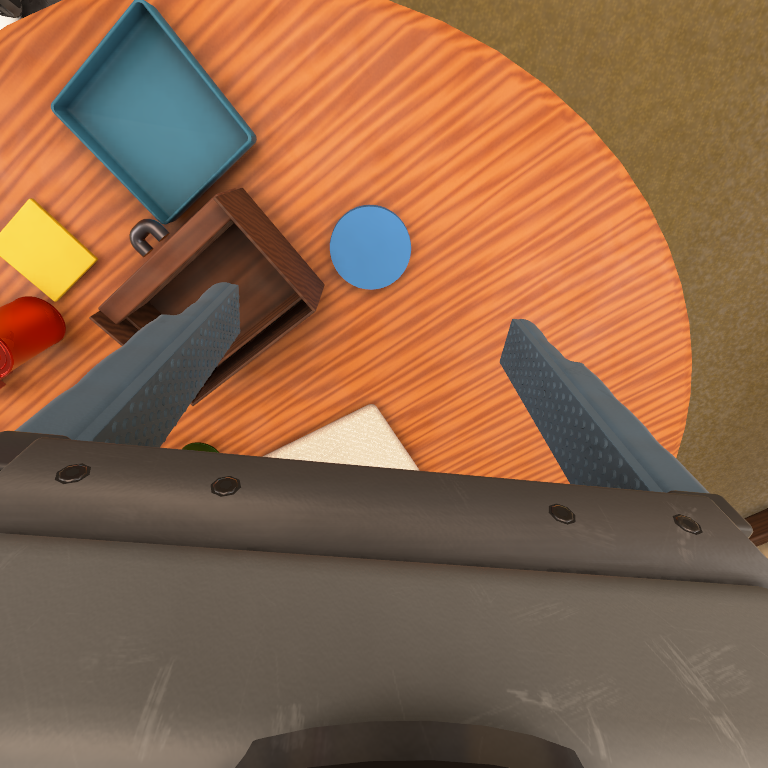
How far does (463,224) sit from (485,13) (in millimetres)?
863

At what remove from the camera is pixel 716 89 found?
3.498ft

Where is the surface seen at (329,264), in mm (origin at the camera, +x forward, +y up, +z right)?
(487, 136, -62)

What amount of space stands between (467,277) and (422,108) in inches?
6.93

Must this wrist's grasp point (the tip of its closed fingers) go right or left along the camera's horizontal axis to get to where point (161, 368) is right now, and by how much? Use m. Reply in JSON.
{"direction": "left", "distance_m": 0.060}

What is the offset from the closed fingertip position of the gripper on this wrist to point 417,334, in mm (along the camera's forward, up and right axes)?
(325, 33, 45)

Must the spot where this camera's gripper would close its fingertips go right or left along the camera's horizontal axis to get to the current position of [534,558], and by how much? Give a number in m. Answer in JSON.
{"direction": "right", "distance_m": 0.027}

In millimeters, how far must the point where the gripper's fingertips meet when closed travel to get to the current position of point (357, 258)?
290

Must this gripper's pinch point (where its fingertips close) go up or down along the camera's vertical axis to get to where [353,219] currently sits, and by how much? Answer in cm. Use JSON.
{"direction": "up", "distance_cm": 14.6}

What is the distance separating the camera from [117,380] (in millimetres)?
112

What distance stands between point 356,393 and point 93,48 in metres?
0.430

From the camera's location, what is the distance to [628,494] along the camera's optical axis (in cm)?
8.3

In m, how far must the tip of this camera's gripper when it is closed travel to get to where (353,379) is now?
0.357

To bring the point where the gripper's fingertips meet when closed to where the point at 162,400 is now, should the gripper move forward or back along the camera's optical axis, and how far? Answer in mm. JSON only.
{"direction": "back", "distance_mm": 80}

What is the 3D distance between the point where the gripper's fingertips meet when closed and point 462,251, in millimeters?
316

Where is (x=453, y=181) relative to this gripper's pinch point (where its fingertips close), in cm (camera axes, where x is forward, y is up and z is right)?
(24.1, 18.4, 7.7)

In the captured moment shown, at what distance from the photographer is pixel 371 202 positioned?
17.94 inches

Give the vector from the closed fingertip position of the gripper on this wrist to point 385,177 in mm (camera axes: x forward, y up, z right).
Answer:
(238, 186, 5)

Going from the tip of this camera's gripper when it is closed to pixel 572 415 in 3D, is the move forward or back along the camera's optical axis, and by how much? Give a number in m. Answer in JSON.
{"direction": "back", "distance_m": 0.064}

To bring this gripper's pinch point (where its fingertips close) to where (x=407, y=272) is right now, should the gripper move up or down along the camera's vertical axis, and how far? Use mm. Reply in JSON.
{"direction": "up", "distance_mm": 100}
